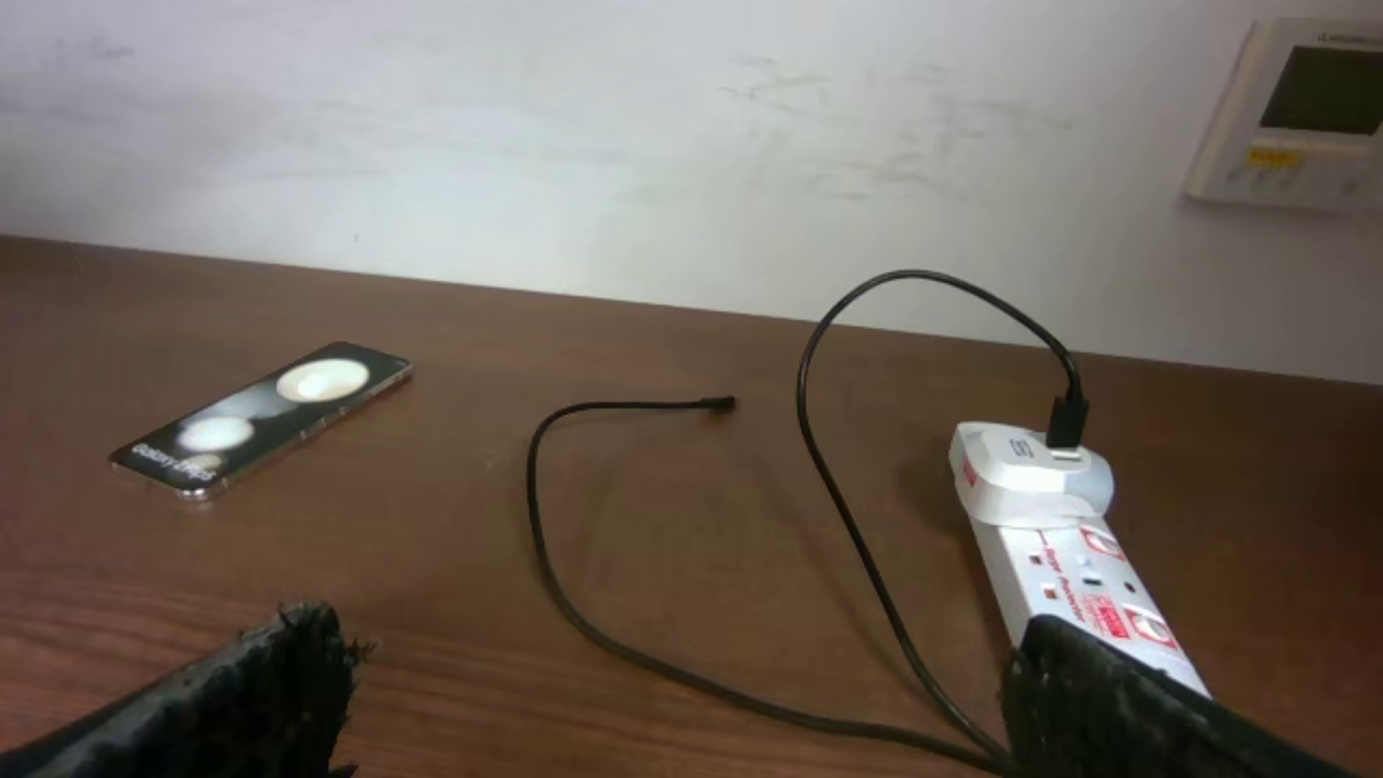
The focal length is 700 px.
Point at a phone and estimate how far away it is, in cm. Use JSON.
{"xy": [204, 450], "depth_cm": 39.4}
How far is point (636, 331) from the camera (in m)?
0.581
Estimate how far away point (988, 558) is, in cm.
35.3
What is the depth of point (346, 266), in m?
0.650
